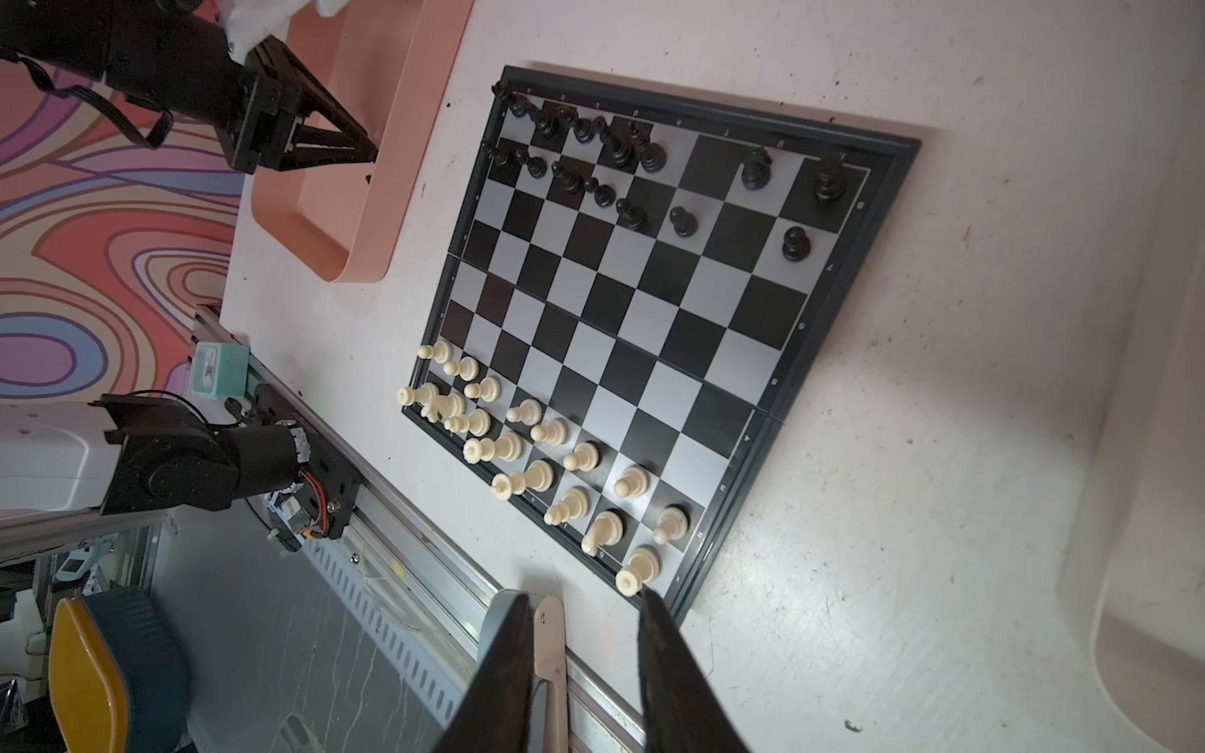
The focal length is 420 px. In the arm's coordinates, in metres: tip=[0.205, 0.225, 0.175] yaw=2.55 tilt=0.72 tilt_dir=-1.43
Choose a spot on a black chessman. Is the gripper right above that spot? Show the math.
Black chessman: pixel (650, 152)
Spot straight below the gripper: (715, 490)
Offset right in the picture: about -0.029 m
Offset up in the picture: about 0.169 m
Picture right, in the arm's axes = (cos(yaw), sin(yaw)) = (cos(2.55), sin(2.55)) = (-0.830, 0.558)
Picture up, in the arm's axes = (-sin(yaw), cos(yaw)) = (-0.558, -0.830)
Move = offset right * picture right + offset up * picture up = -0.029 * (-0.830, 0.558) + 0.169 * (-0.558, -0.830) = (-0.070, -0.156) m
Target = tip + move = (0.205, 0.225) + (-0.070, -0.156) = (0.135, 0.069) m
Distance to move = sqrt((-0.070)^2 + (-0.156)^2) = 0.171 m
Lined up (within 0.02 m)? 0.171 >= 0.02, so no
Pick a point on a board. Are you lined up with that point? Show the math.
Board: pixel (659, 336)
Spot straight below the gripper: (715, 490)
Offset right in the picture: about -0.028 m
Offset up in the picture: about 0.076 m
Picture right, in the arm's axes = (cos(yaw), sin(yaw)) = (cos(2.55), sin(2.55)) = (-0.830, 0.558)
Picture up, in the arm's axes = (-sin(yaw), cos(yaw)) = (-0.558, -0.830)
Move = offset right * picture right + offset up * picture up = -0.028 * (-0.830, 0.558) + 0.076 * (-0.558, -0.830) = (-0.019, -0.079) m
Target = tip + move = (0.205, 0.225) + (-0.019, -0.079) = (0.186, 0.146) m
Distance to move = sqrt((-0.019)^2 + (-0.079)^2) = 0.081 m
Lined up (within 0.02 m)? 0.081 >= 0.02, so no
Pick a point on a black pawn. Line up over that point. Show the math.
Black pawn: pixel (797, 244)
Spot straight below the gripper: (715, 490)
Offset right in the picture: about 0.041 m
Offset up in the picture: about 0.109 m
Picture right, in the arm's axes = (cos(yaw), sin(yaw)) = (cos(2.55), sin(2.55)) = (-0.830, 0.558)
Picture up, in the arm's axes = (-sin(yaw), cos(yaw)) = (-0.558, -0.830)
Move = offset right * picture right + offset up * picture up = 0.041 * (-0.830, 0.558) + 0.109 * (-0.558, -0.830) = (-0.095, -0.068) m
Target = tip + move = (0.205, 0.225) + (-0.095, -0.068) = (0.110, 0.157) m
Distance to move = sqrt((-0.095)^2 + (-0.068)^2) = 0.117 m
Lined up before moving (within 0.02 m)? 0.117 >= 0.02, so no
